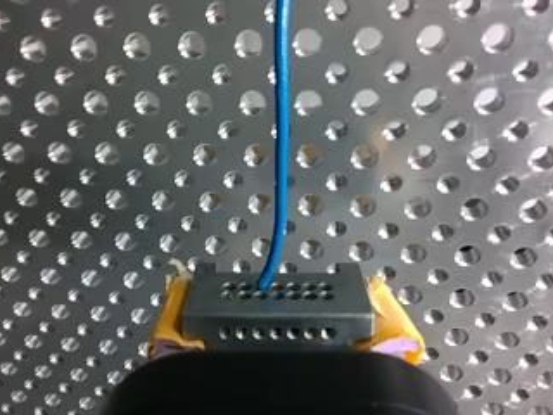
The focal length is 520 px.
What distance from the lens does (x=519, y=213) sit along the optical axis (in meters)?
0.193

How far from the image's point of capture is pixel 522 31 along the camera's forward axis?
0.166 m

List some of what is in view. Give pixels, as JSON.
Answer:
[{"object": "blue cable", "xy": [282, 130]}]

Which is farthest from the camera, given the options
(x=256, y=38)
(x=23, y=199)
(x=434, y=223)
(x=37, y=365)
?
(x=37, y=365)

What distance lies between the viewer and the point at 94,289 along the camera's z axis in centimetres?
23.8

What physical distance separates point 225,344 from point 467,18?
5.01 inches

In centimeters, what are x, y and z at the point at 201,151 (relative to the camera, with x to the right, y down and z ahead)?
(-2.9, -2.2, 20.1)

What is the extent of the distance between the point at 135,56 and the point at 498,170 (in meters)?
0.135

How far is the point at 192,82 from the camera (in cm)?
18.8

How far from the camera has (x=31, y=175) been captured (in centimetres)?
21.5

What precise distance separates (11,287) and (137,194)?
0.087 meters

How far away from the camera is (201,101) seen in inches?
7.54

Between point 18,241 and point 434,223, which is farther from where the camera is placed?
point 18,241

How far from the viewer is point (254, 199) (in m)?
0.206

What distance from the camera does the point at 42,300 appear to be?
0.805 ft

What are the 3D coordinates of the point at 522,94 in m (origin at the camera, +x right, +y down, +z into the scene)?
(0.081, -0.037, 0.175)

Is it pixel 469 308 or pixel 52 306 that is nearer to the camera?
pixel 469 308

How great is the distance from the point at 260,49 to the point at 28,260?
146 mm
